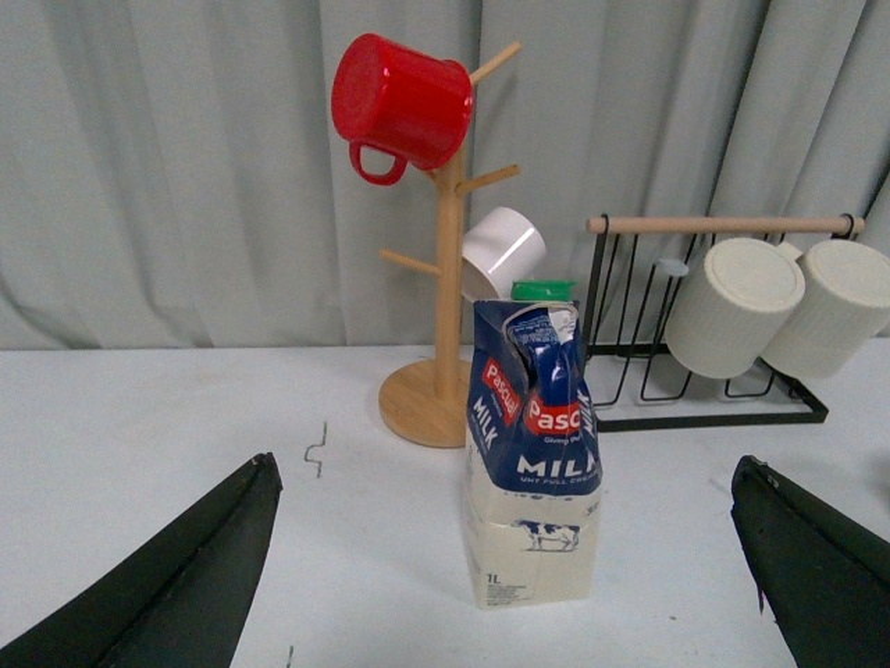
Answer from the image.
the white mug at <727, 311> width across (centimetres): 7.5
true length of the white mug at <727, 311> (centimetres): 11.6
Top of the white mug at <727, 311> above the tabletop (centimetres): 16.5
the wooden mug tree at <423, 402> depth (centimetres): 50.7
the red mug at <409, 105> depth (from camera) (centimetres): 33.7
